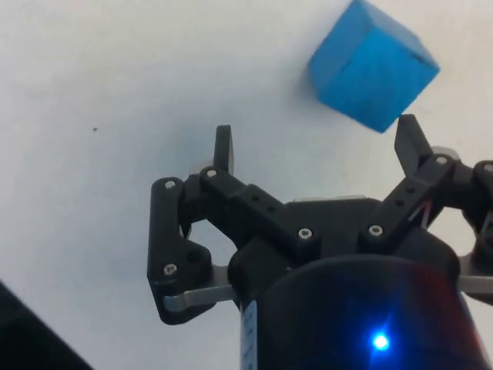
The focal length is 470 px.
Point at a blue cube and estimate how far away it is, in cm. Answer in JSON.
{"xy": [373, 65], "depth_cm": 24.8}
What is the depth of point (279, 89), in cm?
31.7
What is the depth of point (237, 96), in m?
0.32
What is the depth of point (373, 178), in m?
0.37
